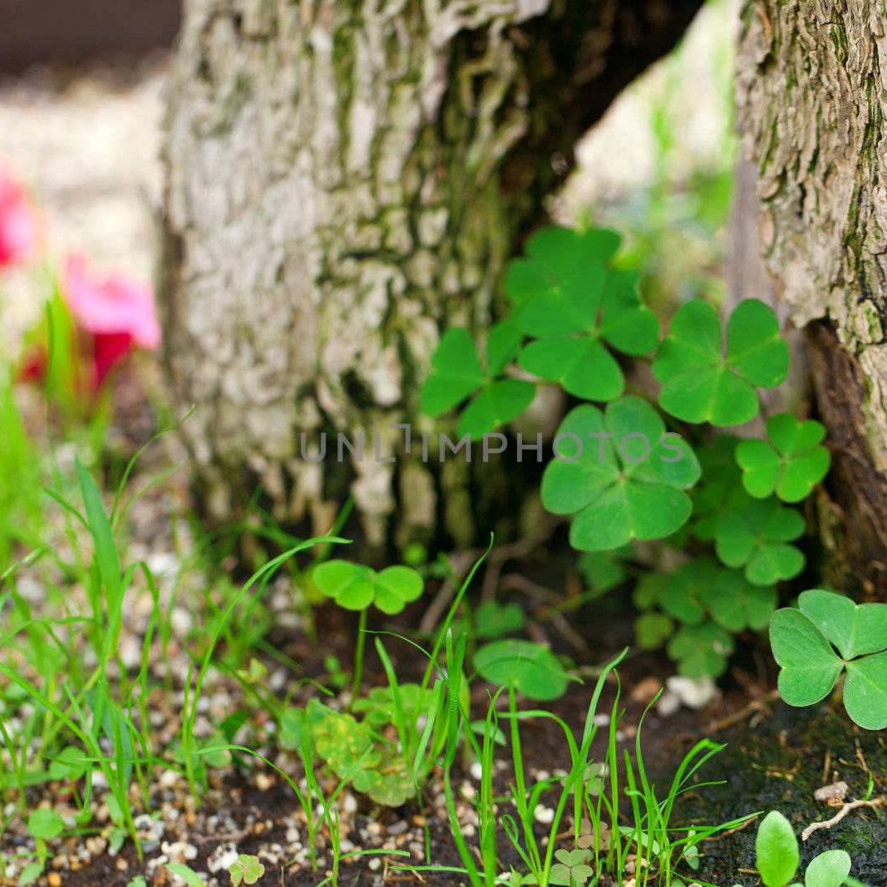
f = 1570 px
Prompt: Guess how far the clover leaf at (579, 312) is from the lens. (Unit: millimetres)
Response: 307 mm

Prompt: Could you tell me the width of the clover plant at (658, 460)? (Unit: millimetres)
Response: 97 mm

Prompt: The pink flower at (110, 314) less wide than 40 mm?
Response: Yes

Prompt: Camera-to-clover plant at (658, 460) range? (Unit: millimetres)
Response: 293 mm

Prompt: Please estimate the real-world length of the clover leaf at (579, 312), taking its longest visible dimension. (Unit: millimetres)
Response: 36 mm

